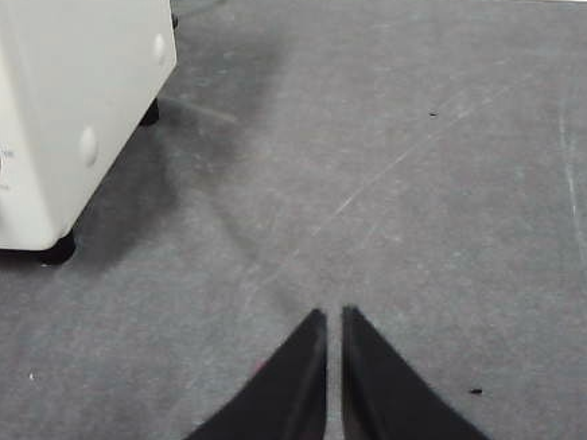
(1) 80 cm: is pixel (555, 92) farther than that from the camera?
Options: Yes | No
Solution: No
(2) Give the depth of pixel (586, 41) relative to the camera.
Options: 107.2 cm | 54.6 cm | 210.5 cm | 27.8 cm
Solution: 54.6 cm
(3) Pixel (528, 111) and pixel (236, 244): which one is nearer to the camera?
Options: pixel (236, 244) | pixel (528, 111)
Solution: pixel (236, 244)
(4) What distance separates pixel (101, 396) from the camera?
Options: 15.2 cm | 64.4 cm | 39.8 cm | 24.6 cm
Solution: 24.6 cm
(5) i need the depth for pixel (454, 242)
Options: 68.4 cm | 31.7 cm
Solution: 31.7 cm
